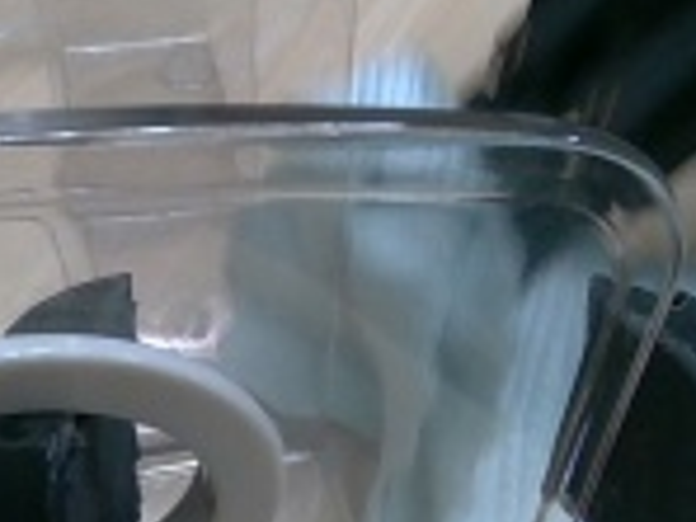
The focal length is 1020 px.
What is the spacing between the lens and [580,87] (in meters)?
0.17

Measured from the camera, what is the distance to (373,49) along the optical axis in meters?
0.33

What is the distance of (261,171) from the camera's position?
0.07 m

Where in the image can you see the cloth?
[444, 397]

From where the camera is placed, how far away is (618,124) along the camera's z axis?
0.16 meters

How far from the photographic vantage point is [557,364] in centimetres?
8.3

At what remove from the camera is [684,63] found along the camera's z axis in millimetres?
161

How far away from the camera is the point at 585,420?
0.09 meters
